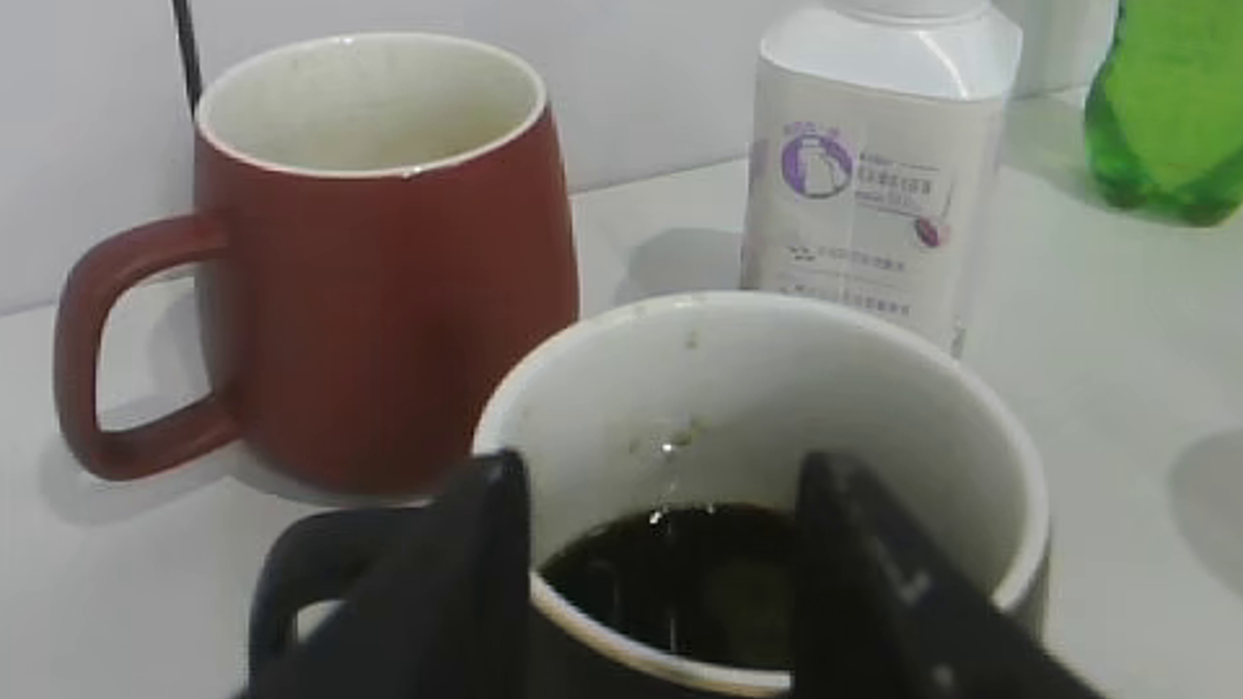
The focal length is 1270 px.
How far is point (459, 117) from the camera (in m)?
0.32
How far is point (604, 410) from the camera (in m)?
0.21
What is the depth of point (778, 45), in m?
0.29
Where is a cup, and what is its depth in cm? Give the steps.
Location: (379, 231)
Endpoints: (78, 264), (573, 264)
Size in pixels = 573 - 78 = 495 px
Physical size ≈ 10.5 cm
Depth = focal length × physical size / size in pixels = 1270 × 10.5 / 495 = 26.9 cm
